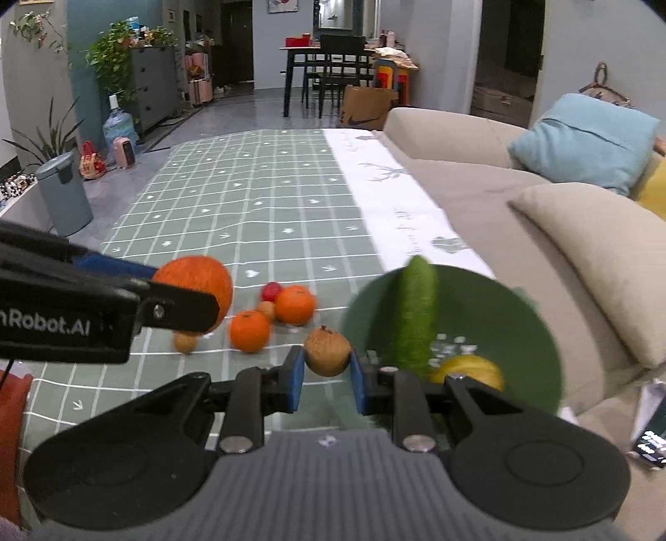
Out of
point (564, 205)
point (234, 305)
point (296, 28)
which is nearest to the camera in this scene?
point (234, 305)

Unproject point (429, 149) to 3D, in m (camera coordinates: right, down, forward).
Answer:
(0.291, -0.380, 0.814)

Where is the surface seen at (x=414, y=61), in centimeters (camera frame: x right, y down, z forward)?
(80.4, -206.8, 233.5)

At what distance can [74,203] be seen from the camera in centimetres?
116.8

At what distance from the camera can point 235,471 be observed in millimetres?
47

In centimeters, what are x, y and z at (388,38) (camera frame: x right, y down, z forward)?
(61.5, -253.1, 249.0)

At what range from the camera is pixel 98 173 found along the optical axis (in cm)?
175.9

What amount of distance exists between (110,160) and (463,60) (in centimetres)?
290.1

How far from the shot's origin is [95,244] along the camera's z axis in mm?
1158

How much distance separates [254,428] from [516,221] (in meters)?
0.609

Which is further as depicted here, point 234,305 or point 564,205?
point 564,205

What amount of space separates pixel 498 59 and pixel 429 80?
2327 mm

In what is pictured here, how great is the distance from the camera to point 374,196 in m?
0.572

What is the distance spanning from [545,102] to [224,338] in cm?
167.1

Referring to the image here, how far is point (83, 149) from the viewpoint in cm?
166.6

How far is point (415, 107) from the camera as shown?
2463mm

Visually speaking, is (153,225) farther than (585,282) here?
Yes

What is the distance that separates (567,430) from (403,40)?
3.526m

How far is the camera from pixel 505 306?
0.272m

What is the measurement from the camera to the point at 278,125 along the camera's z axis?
2.587m

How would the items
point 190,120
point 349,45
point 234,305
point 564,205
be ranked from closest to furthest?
1. point 234,305
2. point 564,205
3. point 349,45
4. point 190,120

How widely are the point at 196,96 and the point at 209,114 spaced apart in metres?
0.860
